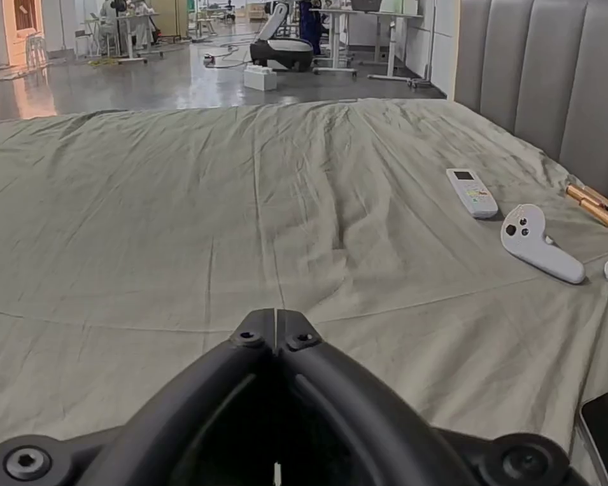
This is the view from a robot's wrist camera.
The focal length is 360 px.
Q: How far is pixel (210, 0) from where the picture was taken (cm)?
A: Roughly 567.2 cm
Q: How far is the white remote control located at (471, 193) from where the picture was taken (cm)?
A: Roughly 52.0 cm
Q: How far is pixel (250, 111) from where the picture was taken (cm)?
A: Roughly 89.7 cm
Q: How far is pixel (10, 69) from where the picture was taken (cm)?
A: Roughly 459.8 cm
Q: How far is pixel (225, 265) from where the picture was taken (cm)?
A: Roughly 40.9 cm
Q: How far is pixel (309, 177) from where the picture was taken (cm)?
A: Roughly 58.9 cm
Q: Pixel (218, 307) is how far from the camera (cm)?
A: Roughly 35.8 cm
Q: Estimate the camera's range to pixel (44, 252). Use cm.
A: Roughly 39.3 cm
